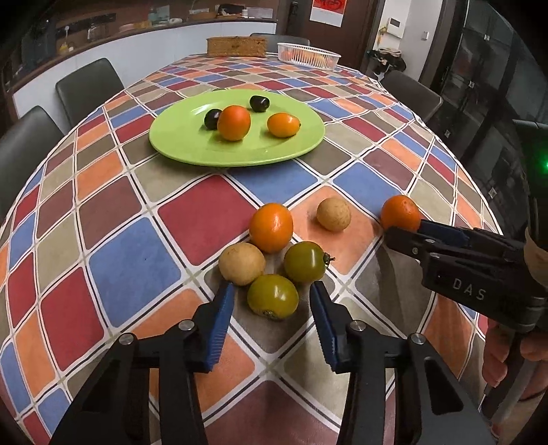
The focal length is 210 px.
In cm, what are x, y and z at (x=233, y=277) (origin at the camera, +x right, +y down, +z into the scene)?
(-2.2, 2.6, 11.9)

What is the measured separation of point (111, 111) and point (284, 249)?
466mm

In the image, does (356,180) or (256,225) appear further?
(356,180)

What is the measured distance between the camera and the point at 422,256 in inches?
4.69

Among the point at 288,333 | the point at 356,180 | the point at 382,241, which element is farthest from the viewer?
the point at 356,180

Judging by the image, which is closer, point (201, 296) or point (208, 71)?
point (201, 296)

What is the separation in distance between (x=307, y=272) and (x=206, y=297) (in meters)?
0.066

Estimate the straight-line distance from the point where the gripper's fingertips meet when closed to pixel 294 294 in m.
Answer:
0.020

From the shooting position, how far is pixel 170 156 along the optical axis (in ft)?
0.567

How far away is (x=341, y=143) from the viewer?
254mm

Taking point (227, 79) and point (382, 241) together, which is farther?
point (227, 79)

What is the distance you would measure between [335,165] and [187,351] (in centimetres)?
22.3

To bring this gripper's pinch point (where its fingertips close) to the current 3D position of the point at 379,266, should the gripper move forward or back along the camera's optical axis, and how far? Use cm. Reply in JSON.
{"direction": "forward", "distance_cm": 2.3}

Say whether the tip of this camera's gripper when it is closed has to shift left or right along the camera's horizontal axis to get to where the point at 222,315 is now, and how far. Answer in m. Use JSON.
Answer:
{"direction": "left", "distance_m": 0.023}

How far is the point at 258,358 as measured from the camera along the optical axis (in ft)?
0.357

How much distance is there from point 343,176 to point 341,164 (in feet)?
0.075

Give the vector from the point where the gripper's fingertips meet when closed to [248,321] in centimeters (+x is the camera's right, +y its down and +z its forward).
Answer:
(-1.4, 2.0, -0.9)

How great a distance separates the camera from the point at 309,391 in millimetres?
99

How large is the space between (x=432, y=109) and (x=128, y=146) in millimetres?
752

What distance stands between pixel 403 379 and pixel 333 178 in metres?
0.192

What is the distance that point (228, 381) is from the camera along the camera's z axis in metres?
0.099

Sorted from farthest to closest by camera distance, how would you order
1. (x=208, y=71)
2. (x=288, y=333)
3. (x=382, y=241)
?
(x=208, y=71), (x=382, y=241), (x=288, y=333)

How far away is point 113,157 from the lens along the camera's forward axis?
20.0 centimetres

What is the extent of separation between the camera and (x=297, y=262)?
0.126 m

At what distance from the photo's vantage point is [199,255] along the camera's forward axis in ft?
0.470

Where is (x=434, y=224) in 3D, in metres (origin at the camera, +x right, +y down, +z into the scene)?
(0.150, -0.008, 0.152)

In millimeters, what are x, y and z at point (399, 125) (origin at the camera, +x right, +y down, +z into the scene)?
(280, -236, 358)
